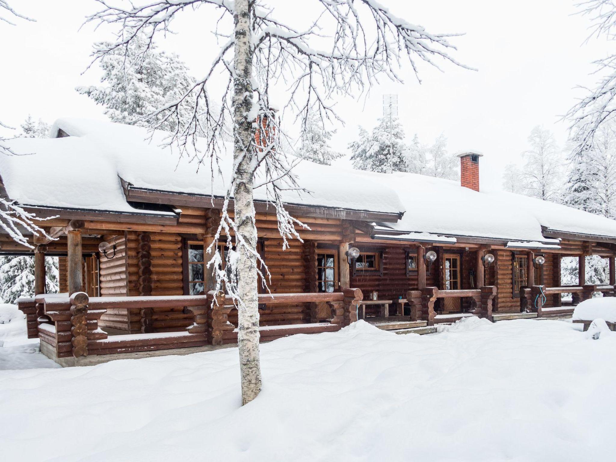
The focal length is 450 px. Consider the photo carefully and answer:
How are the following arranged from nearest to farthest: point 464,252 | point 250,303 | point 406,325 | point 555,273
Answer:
point 250,303 → point 406,325 → point 464,252 → point 555,273

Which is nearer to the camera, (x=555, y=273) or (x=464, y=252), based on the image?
(x=464, y=252)

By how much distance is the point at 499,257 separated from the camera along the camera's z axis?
659 inches

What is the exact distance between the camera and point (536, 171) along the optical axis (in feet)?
105

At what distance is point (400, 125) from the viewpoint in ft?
115

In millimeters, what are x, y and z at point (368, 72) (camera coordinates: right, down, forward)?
(775, -2032, 5750)

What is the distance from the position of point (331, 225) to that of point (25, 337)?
1060cm

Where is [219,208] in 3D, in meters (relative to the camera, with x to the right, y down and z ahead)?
(-1.72, -0.44, 8.63)

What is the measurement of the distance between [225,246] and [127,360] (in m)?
4.63

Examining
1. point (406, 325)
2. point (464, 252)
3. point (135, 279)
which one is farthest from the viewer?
point (464, 252)

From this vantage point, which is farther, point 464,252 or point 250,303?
point 464,252

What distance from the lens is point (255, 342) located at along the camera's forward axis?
200 inches

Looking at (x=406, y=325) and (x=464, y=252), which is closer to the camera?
(x=406, y=325)

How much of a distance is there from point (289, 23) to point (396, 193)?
7.42 m

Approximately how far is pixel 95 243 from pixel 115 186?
474cm

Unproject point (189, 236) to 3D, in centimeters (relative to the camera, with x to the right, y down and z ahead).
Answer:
(-282, 13, 1062)

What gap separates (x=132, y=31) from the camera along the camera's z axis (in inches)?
816

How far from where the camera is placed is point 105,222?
810cm

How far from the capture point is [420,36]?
536cm

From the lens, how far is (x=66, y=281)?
15.7m

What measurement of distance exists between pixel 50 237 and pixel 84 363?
3.40 metres

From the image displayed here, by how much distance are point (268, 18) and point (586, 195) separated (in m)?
26.0

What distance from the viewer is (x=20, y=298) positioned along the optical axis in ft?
41.3
